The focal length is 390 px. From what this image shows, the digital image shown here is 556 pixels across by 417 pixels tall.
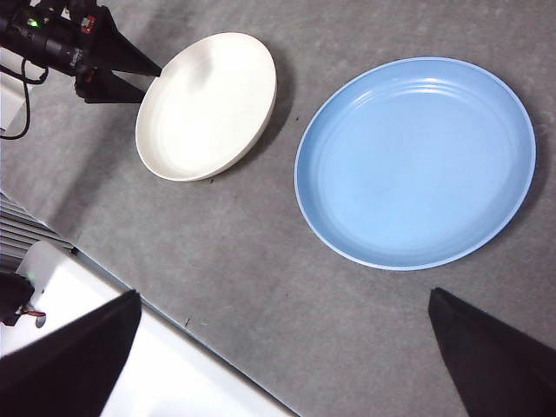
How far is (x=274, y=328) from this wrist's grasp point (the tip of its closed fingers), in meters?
0.254

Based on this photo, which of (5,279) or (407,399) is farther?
(5,279)

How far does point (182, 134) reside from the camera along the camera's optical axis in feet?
1.636

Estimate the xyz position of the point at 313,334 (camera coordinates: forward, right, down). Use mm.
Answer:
(346, 25, 112)

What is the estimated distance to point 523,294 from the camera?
0.950 ft

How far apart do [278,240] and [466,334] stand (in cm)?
29.6

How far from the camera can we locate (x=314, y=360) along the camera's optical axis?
1.108ft

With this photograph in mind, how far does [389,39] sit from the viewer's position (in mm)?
415

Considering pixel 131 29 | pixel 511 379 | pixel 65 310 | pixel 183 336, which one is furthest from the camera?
pixel 131 29

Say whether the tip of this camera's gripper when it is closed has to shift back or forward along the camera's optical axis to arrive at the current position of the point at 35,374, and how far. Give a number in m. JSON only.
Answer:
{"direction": "back", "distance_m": 0.045}

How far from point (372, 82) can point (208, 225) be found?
9.01 inches

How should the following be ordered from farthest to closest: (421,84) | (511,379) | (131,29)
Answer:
(131,29)
(421,84)
(511,379)

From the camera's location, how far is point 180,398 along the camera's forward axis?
38.0 cm

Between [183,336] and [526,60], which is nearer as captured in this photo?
[526,60]

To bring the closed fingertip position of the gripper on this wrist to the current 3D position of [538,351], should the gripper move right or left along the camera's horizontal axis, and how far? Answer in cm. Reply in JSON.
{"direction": "right", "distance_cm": 5.2}

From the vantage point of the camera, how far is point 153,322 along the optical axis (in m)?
0.425

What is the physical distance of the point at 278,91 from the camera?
0.459 m

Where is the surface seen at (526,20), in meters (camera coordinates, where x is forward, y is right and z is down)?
(0.357, 0.220, -0.171)

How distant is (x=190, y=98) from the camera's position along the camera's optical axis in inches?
20.26

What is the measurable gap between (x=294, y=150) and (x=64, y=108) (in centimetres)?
44.4

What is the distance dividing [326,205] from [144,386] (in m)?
0.261

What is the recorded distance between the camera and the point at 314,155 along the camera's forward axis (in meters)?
0.388

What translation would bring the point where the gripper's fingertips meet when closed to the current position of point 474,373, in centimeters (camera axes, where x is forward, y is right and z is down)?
(-2.5, 4.6, 1.2)

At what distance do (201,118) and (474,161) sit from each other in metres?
0.318

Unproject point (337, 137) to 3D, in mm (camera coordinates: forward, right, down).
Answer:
(391, 52, -70)

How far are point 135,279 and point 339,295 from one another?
0.248m

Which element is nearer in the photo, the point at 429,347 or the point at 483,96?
the point at 429,347
